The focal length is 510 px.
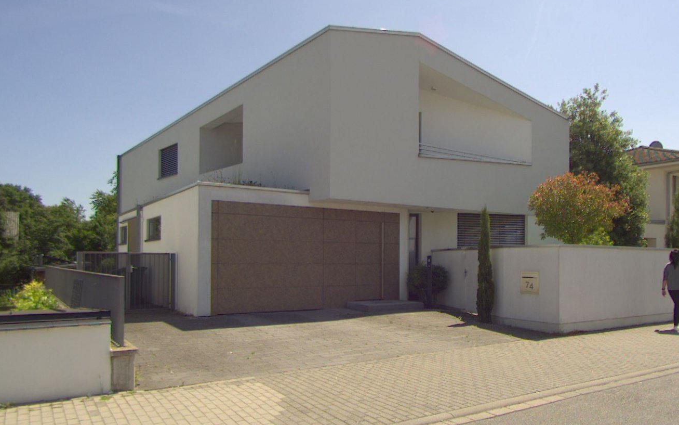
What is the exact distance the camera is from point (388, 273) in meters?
14.2

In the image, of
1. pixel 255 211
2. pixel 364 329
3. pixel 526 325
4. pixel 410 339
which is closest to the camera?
pixel 410 339

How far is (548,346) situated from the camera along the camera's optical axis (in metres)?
8.52

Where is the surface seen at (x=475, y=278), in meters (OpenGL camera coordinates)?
(3.12, -1.47, -11.68)

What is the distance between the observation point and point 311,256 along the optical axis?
13.0 m

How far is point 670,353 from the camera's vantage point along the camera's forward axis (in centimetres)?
795

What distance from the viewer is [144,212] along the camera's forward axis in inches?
616

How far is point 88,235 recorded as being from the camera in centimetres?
3540

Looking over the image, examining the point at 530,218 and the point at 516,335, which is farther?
the point at 530,218

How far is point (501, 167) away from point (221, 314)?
9.56 metres

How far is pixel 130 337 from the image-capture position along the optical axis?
8.59 m

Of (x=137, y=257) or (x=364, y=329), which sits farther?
(x=137, y=257)

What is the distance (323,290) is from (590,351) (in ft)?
22.0

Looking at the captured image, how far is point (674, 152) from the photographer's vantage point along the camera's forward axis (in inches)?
931

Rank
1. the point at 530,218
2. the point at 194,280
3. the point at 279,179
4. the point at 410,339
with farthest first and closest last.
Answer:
the point at 530,218
the point at 279,179
the point at 194,280
the point at 410,339

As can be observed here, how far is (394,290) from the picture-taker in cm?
1429

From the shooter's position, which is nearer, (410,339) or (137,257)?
(410,339)

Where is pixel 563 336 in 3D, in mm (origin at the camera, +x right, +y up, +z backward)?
(4197, -2235, -9419)

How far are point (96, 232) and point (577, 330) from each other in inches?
1316

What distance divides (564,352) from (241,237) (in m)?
7.22

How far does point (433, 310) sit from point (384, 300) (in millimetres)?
1279

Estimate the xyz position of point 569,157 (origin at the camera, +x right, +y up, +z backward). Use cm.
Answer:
(817, 186, -1830)

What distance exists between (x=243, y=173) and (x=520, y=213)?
8.81 metres
